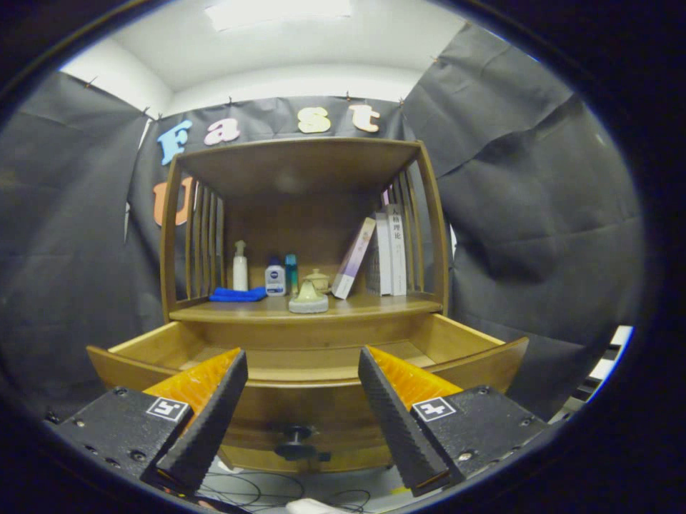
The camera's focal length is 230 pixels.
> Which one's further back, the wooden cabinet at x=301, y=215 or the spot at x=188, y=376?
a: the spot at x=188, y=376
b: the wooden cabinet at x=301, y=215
b: the wooden cabinet at x=301, y=215
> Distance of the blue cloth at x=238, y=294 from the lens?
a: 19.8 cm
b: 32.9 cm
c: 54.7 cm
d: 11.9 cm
c: 54.7 cm
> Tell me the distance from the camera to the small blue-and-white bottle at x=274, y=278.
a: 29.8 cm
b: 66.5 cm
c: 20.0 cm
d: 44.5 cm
b: 66.5 cm
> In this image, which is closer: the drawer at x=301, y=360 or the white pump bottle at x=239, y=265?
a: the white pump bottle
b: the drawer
b: the drawer
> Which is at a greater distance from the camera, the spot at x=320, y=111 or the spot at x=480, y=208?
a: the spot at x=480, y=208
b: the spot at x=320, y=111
b: the spot at x=320, y=111
